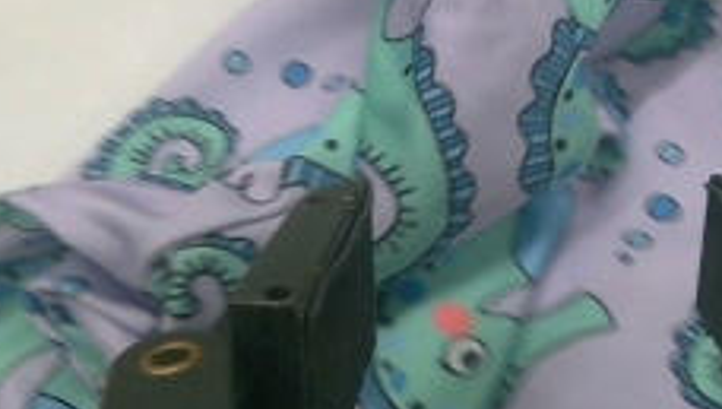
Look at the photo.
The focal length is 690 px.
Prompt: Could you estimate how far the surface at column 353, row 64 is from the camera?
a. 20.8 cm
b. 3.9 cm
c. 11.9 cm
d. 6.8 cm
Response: a

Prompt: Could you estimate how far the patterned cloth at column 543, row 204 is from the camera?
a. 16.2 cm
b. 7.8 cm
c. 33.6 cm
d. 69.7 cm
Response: a

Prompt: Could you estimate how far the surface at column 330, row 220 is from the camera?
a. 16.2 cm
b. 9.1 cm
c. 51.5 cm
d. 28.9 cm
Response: b

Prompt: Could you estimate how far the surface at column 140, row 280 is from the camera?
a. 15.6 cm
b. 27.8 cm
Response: a

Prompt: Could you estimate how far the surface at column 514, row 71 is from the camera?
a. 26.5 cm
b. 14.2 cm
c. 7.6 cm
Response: b

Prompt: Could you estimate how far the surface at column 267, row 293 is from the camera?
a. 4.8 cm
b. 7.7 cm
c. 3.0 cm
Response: b

